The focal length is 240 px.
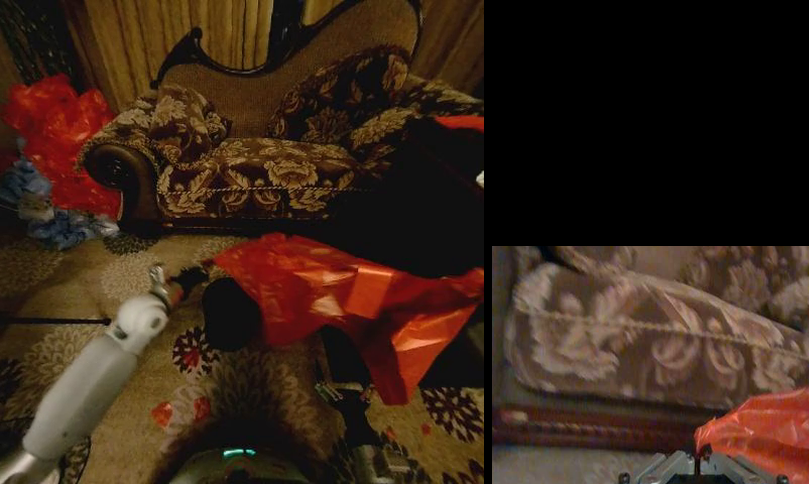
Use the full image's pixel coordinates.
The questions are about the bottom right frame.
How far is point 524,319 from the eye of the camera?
0.568 meters

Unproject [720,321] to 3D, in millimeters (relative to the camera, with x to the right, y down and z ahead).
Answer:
(210, -99, 689)

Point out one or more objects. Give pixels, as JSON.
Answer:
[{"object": "bag", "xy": [796, 433]}]

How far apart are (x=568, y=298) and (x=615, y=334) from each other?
0.402ft

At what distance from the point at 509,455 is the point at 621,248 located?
593 millimetres

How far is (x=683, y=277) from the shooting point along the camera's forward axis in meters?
1.292

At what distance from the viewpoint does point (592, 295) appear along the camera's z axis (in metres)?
0.603

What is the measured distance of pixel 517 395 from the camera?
694 mm

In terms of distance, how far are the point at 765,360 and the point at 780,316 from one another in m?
0.576

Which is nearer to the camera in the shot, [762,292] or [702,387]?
[702,387]

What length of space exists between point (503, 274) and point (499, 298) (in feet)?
0.138

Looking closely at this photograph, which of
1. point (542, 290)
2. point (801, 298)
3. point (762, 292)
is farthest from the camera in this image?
point (762, 292)

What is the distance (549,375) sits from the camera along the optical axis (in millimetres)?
598

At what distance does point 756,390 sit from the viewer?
725 millimetres

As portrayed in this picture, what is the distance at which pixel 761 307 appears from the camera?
130.4 centimetres

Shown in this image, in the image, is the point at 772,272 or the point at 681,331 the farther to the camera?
the point at 772,272

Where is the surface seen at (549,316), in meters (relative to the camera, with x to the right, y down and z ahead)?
(-0.224, -0.082, 0.570)

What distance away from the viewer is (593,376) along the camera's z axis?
61.4cm
